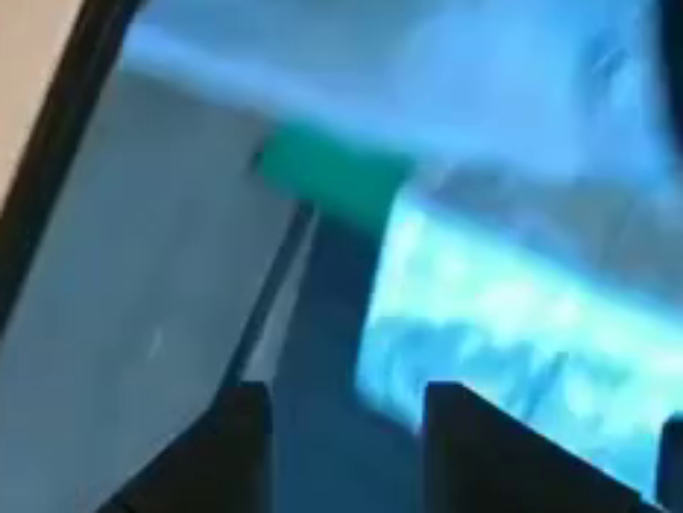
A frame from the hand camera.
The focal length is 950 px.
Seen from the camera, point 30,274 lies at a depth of 33cm.
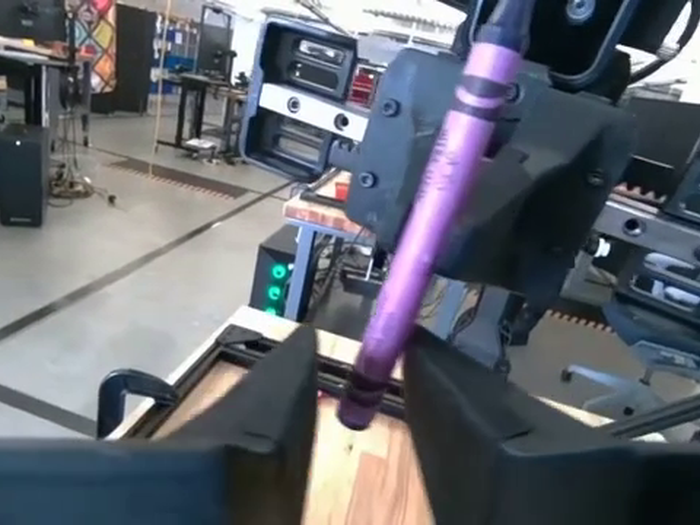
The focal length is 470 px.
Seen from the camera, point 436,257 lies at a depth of 9cm.
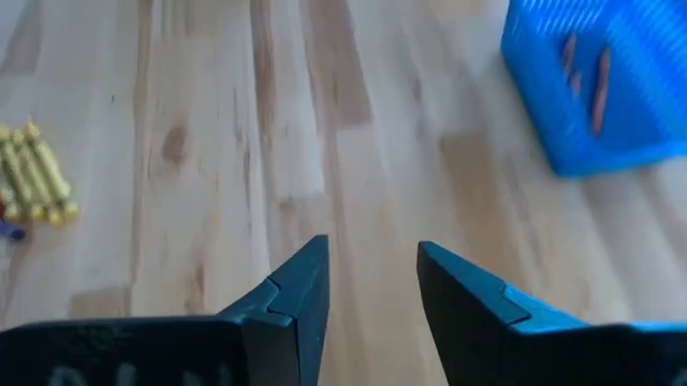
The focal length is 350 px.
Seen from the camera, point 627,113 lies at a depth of 26cm.
